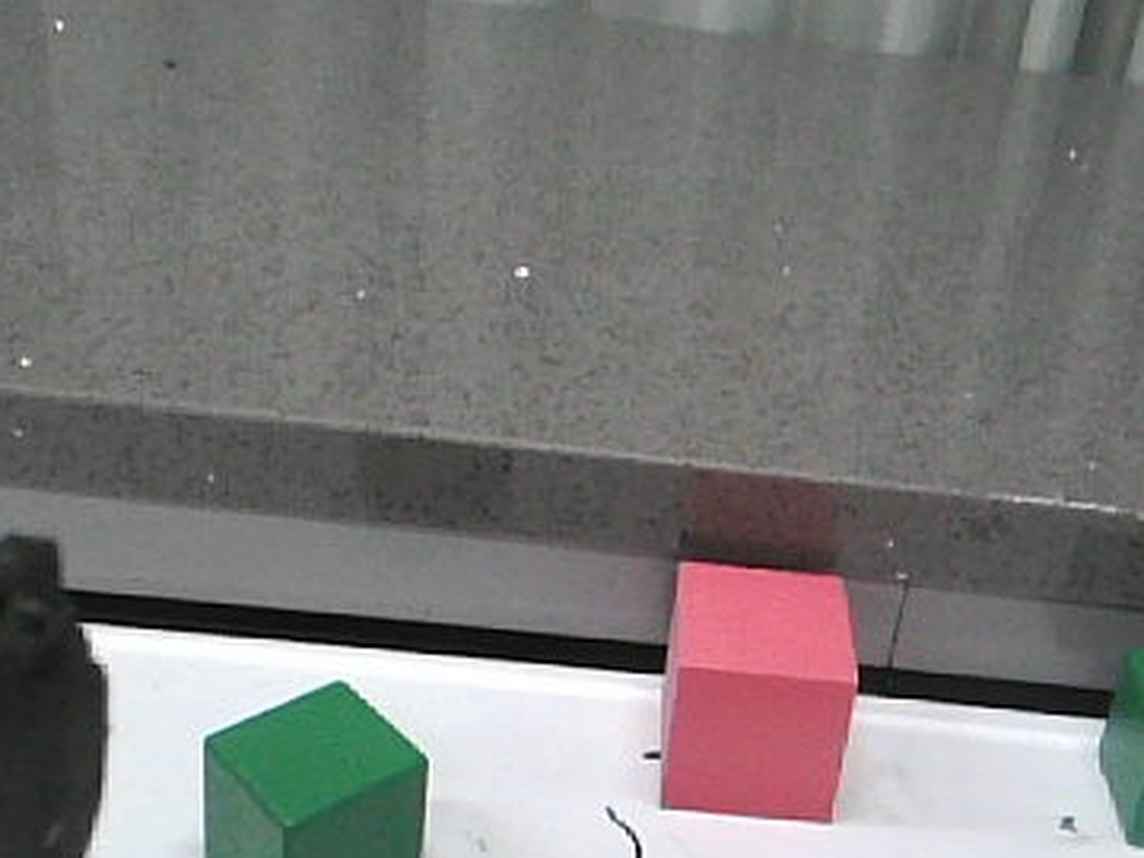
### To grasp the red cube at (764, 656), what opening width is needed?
0.061m wide.

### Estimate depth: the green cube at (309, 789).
About 0.449m.

